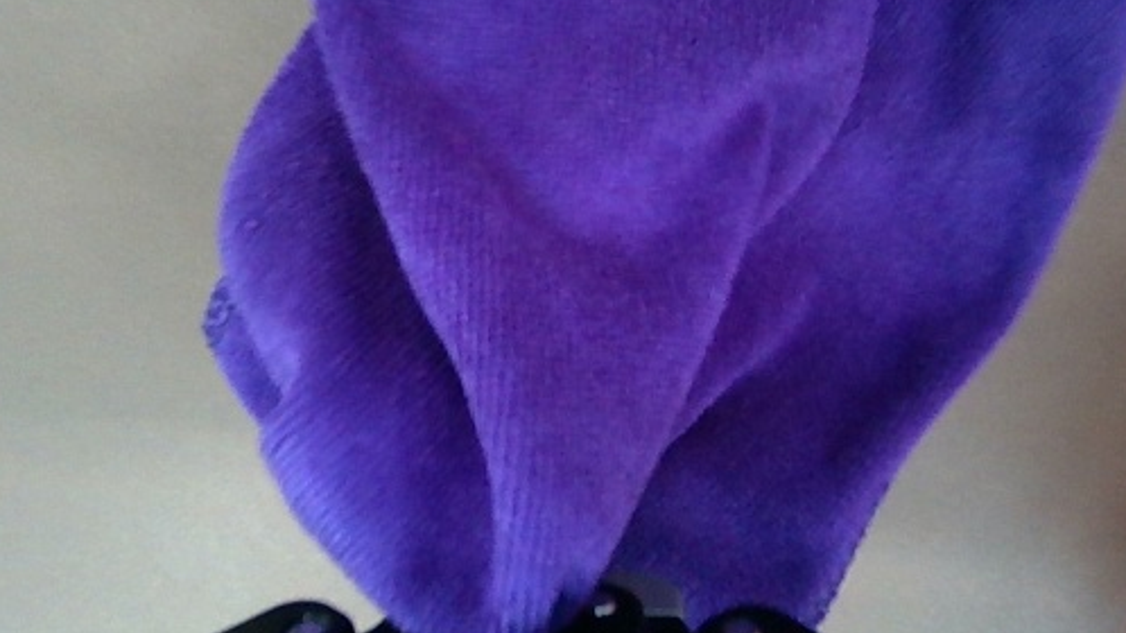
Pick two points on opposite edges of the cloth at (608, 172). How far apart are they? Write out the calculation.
Real span ~ 13.7 cm
Edge pixels: (244, 134), (1061, 220)
Span in pixels = sqrt((1061 - 244)**2 + (220 - 134)**2) = 822 px
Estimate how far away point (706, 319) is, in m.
0.130
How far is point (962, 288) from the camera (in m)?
0.152
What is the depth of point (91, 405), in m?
0.196
